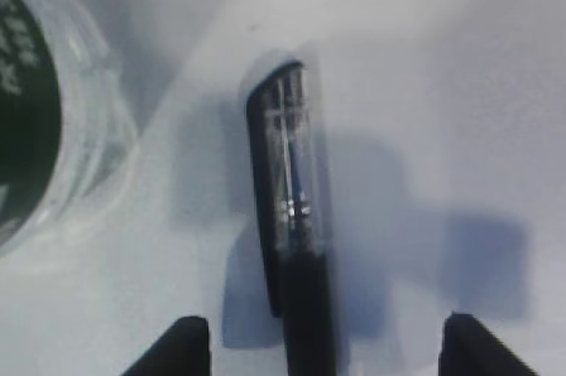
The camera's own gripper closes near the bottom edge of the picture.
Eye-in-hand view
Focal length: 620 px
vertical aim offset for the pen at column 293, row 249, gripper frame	2 centimeters up
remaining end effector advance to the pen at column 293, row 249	1 centimeter
